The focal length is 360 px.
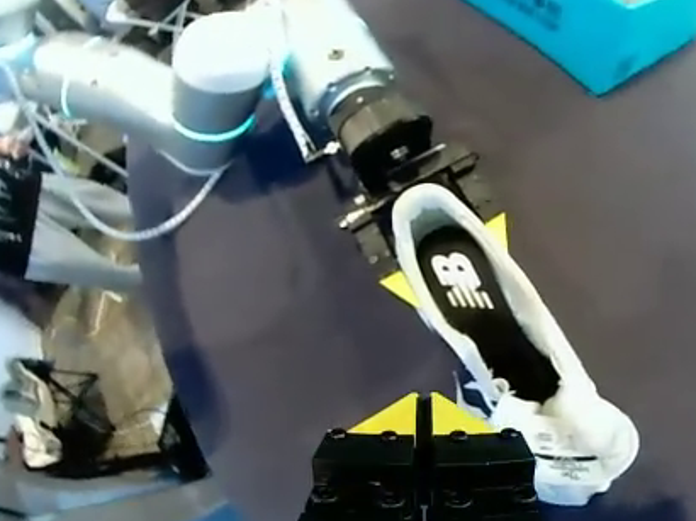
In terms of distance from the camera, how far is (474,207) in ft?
0.937

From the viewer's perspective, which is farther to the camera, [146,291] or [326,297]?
[146,291]

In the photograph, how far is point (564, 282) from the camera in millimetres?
284

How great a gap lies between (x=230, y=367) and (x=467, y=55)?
484 mm

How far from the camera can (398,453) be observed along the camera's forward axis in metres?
0.077

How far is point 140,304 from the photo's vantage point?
1.606 meters

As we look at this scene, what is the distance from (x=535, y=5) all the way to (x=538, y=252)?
0.300 m

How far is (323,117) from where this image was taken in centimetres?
31.3

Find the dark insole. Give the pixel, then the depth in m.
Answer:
(488, 304), 0.270 m

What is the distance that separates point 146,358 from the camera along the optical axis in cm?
150.7

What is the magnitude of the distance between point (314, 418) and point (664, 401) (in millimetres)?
348

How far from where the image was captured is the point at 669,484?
0.608 feet

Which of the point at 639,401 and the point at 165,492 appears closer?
the point at 639,401

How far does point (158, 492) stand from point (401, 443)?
85.0 centimetres

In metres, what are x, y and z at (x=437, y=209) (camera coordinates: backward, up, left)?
(-0.255, 0.038, -0.065)

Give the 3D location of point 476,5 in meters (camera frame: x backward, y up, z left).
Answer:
(-0.407, 0.382, -0.166)

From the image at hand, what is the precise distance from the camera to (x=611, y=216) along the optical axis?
0.280 meters

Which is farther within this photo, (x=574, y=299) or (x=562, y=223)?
(x=562, y=223)
